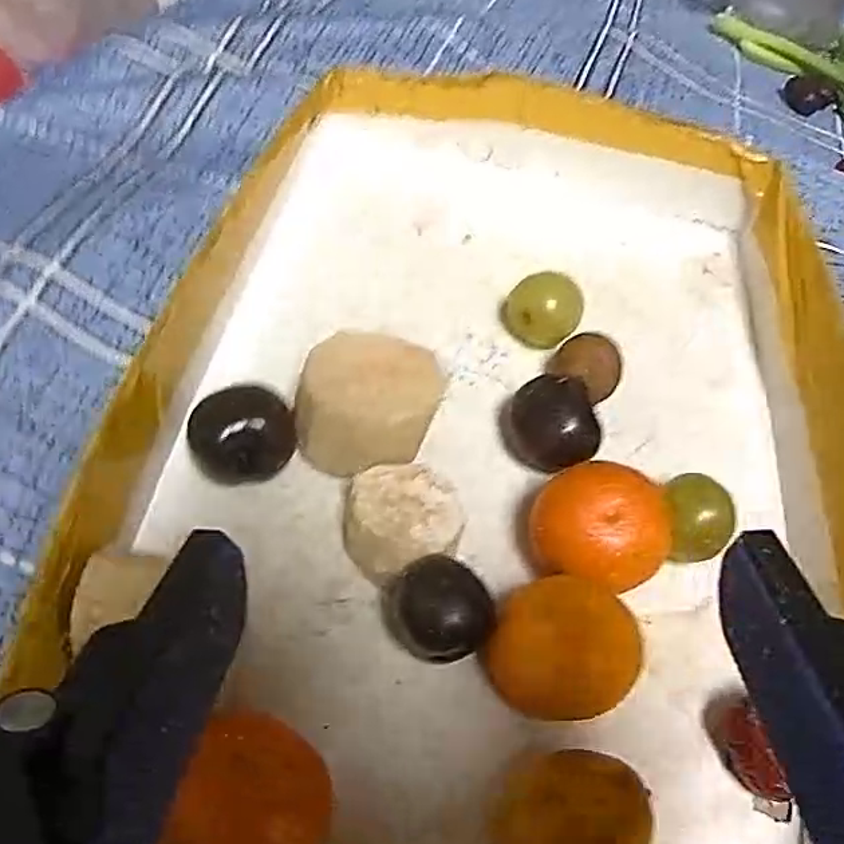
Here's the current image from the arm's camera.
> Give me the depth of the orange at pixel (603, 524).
around 19.5 centimeters
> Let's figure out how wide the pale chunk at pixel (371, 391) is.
around 3.4 centimeters
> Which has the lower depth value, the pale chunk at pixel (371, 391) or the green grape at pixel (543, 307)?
the pale chunk
